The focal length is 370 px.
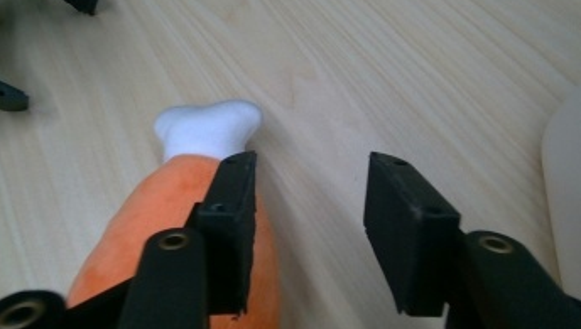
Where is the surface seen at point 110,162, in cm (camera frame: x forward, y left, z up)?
(19.4, 9.7, 0.1)

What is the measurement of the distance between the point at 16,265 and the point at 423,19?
0.259 m

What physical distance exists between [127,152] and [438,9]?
0.203m

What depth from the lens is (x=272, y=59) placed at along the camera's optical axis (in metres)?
0.217

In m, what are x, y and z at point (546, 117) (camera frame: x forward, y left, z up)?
(0.191, -0.130, 0.024)

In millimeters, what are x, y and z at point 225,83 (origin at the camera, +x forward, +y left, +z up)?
(211, 38, 47)

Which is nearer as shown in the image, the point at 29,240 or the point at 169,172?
the point at 169,172

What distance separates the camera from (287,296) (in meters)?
0.160

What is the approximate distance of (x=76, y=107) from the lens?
0.212 metres

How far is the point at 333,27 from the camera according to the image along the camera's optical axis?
0.738 ft

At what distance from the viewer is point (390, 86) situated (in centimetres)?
20.4

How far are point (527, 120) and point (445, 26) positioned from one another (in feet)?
0.240

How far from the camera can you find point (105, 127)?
204 millimetres

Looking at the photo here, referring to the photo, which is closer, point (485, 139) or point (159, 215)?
point (159, 215)

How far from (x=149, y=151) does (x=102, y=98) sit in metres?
0.051

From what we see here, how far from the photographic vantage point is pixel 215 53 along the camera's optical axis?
22.2 centimetres

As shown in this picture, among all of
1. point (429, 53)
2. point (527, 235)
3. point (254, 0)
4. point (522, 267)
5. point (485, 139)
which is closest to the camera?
point (522, 267)

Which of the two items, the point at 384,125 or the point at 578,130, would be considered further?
the point at 384,125

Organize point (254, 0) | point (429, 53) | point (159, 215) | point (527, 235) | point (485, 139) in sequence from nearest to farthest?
point (159, 215) → point (527, 235) → point (485, 139) → point (429, 53) → point (254, 0)

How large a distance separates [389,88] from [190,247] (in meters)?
0.165

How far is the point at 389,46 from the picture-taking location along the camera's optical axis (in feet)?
0.709

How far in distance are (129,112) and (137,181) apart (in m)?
0.046

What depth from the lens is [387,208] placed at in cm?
8.8
